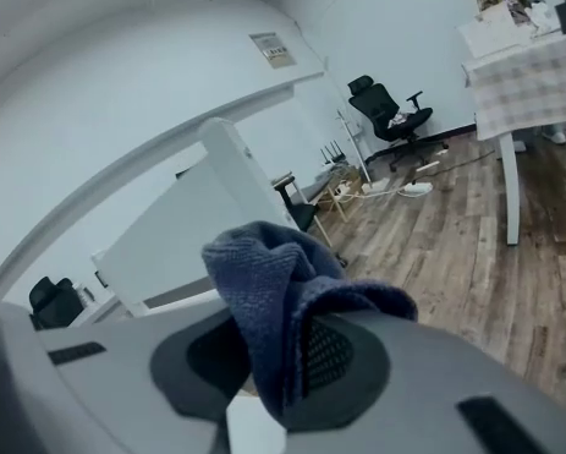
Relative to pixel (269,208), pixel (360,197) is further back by 1619 mm.
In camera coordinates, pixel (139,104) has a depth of 1058 mm.
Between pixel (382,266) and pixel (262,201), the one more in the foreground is pixel (262,201).
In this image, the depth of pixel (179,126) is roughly 1259 mm.
